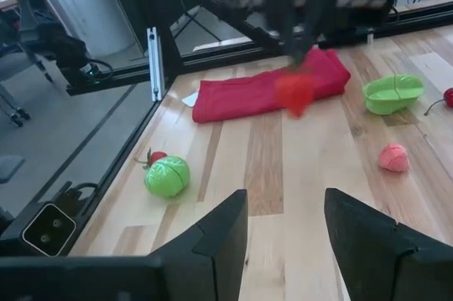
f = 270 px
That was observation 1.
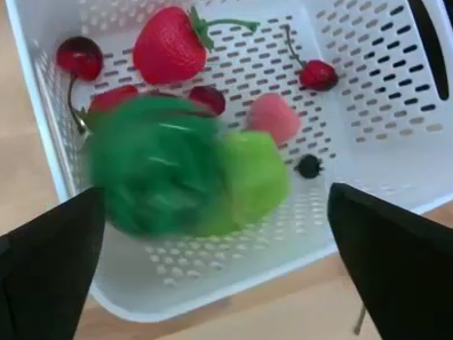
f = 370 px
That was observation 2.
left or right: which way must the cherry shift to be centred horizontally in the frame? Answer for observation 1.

left

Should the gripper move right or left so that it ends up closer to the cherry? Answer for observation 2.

left

